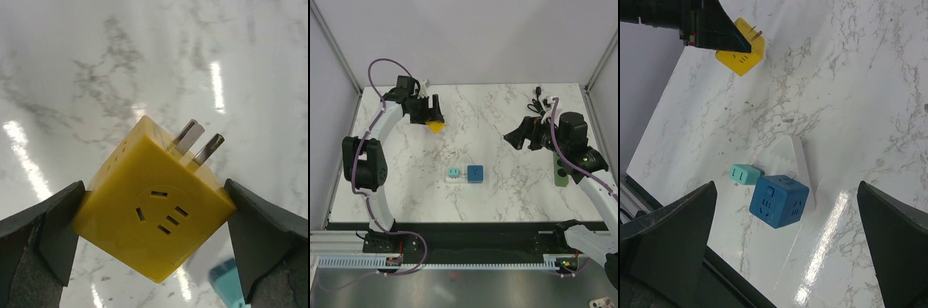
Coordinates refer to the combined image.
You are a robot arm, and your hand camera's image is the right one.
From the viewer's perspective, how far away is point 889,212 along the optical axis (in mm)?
101

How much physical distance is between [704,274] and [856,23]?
0.568 meters

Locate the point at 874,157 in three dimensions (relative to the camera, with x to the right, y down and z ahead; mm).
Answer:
(157, 5, 382)

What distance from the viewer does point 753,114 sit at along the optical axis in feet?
1.789

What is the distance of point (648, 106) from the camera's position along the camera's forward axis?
811 mm

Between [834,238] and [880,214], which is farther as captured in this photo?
[834,238]

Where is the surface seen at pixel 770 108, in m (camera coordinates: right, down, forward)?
(-0.007, -0.094, 0.523)

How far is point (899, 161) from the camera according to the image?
0.360 m

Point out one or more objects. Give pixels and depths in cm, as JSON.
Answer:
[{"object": "white strip", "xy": [797, 157], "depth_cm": 41.0}]

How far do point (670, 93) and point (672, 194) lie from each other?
0.995 ft

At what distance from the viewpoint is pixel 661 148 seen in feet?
2.294

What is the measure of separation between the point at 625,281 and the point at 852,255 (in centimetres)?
35.1

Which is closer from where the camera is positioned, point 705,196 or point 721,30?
point 705,196

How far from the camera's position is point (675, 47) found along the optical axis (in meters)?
0.806

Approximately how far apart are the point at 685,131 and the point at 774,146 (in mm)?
324

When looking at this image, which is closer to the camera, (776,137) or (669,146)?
(776,137)

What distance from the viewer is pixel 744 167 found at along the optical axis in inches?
16.70

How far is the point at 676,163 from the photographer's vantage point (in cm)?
64.6
